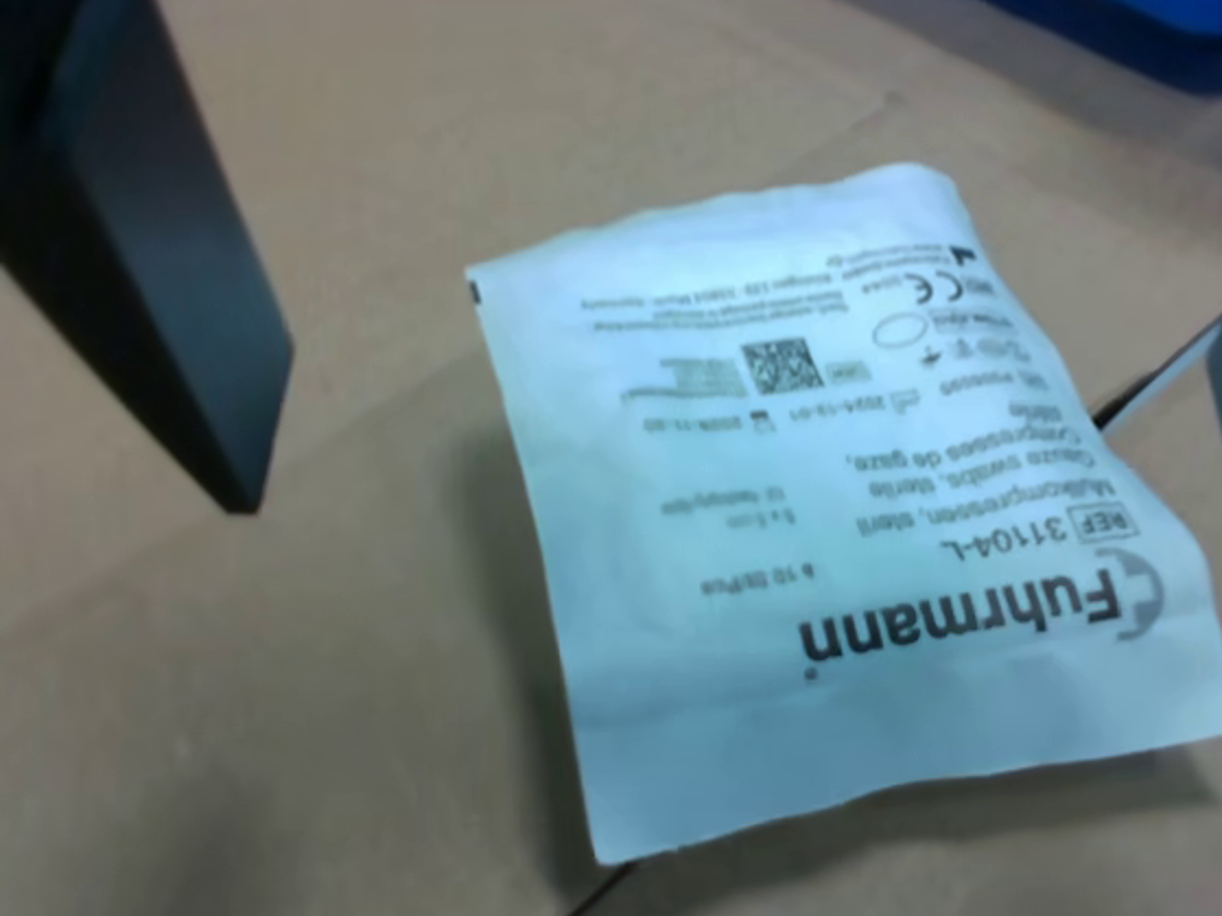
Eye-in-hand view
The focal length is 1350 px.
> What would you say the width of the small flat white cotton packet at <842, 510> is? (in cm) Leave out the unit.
6.7
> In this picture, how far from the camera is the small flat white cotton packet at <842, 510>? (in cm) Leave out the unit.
14.6
